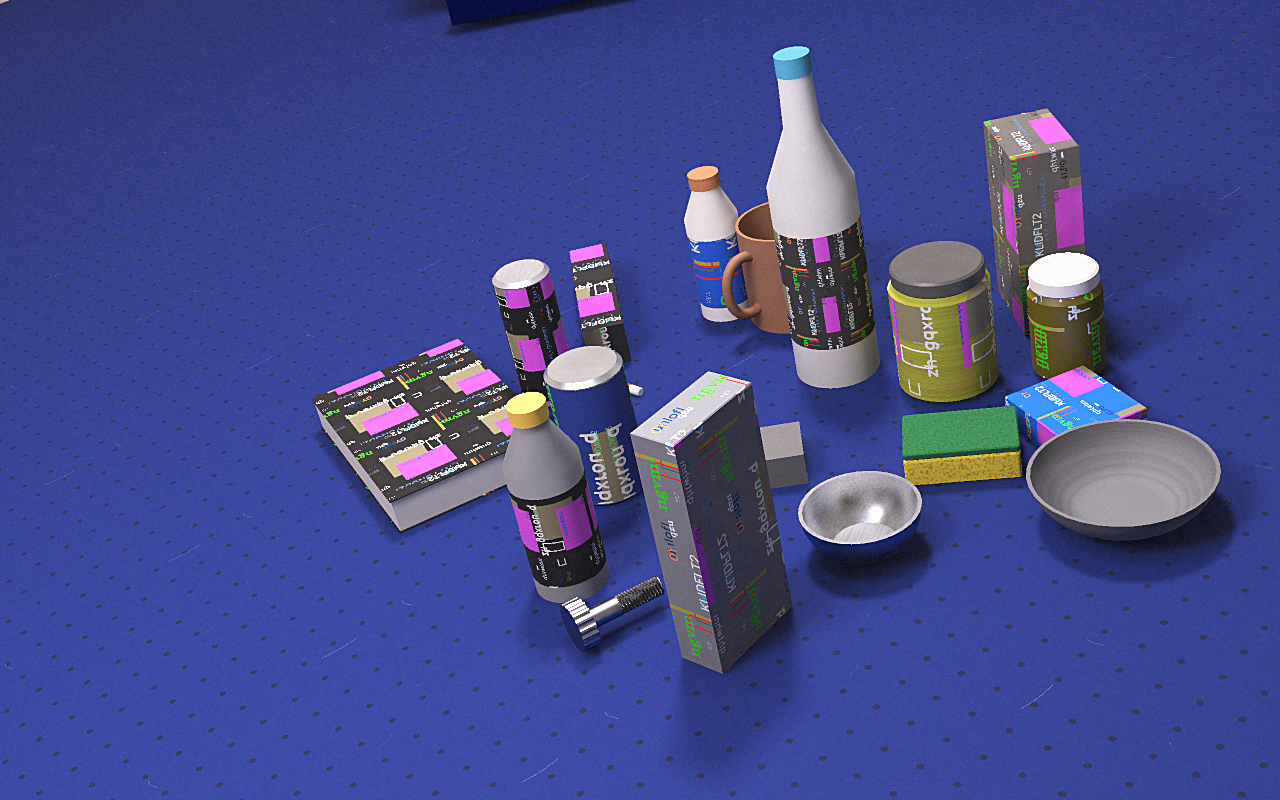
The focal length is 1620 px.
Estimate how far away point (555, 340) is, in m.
1.483
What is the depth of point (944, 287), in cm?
133.0
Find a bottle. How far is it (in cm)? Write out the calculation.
Pixel: (819, 239)
Edge pixels: (791, 47), (840, 387)
Size in the image = √((840 − 791)² + (387 − 47)²) = 344 px
True size ≈ 30.7 cm
Distance from the camera = focal length × true size ÷ size in the image = 1620 × 30.7 ÷ 344 = 144.6 cm
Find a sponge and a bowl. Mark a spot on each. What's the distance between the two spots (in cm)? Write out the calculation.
Sponge: pixel (961, 446), depth ≈ 127.8 cm
Bowl: pixel (1123, 478), depth ≈ 124.8 cm
Offset in the image plane ≈ 12.1 cm
Depth offset = 127.8 − 124.8 = 3.0 cm
Total distance = √(offset in the image plane² + depth offset²) = √(12.1² + 3.0²) = 12.5 cm
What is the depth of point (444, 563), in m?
1.333
